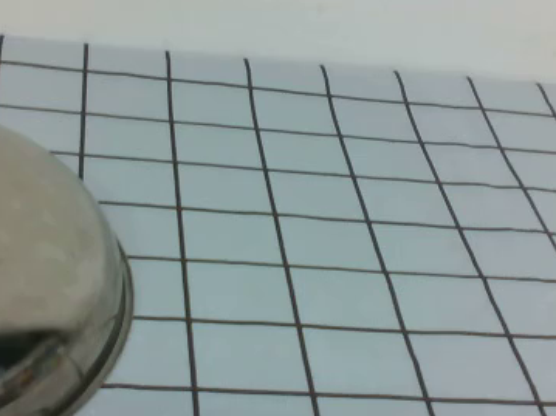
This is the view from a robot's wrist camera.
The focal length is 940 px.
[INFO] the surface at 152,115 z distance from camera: 51.8 centimeters
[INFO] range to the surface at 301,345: 40.2 centimeters
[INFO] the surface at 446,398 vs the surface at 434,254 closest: the surface at 446,398
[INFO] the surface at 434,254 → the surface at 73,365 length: 20.5 centimeters
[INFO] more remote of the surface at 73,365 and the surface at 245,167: the surface at 245,167
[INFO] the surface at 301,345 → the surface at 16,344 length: 13.1 centimeters
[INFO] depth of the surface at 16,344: 32.0 centimeters
